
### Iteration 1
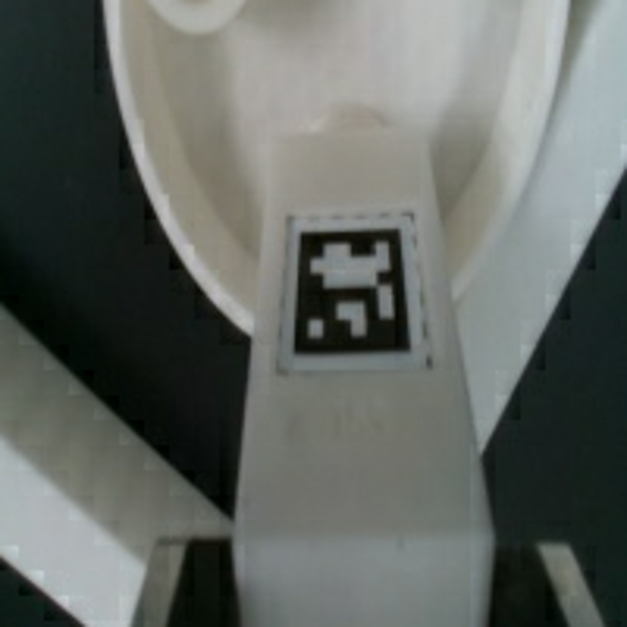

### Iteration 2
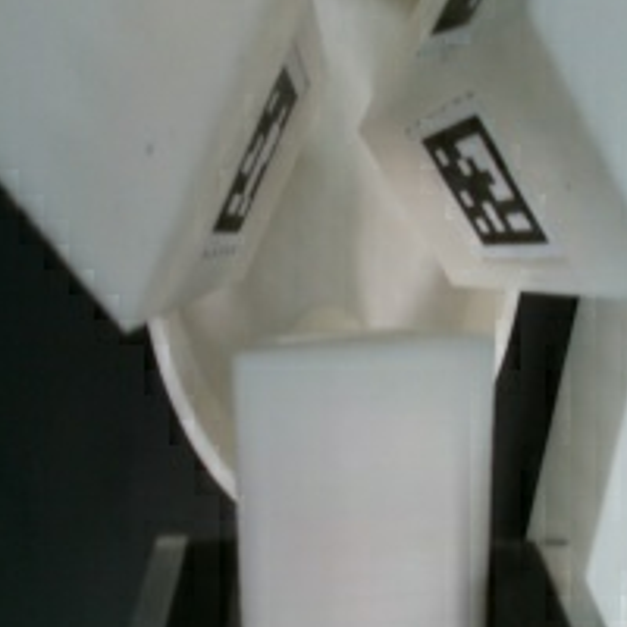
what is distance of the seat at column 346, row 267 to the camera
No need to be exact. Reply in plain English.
It's roughly 153 mm from the lens.
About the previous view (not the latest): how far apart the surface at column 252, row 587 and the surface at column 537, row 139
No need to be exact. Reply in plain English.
It's about 90 mm.
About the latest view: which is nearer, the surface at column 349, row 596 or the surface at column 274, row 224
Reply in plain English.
The surface at column 349, row 596 is closer to the camera.
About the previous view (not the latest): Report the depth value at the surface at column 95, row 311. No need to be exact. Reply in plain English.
Its depth is about 158 mm.
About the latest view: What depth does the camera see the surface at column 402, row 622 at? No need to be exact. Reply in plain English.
Its depth is about 74 mm.
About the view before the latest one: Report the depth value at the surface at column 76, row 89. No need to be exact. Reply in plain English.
Maybe 145 mm.
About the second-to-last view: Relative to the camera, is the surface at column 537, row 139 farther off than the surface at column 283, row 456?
yes
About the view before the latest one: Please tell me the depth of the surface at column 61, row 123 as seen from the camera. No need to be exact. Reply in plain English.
Around 147 mm.
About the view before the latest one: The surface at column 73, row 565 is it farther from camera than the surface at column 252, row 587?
yes
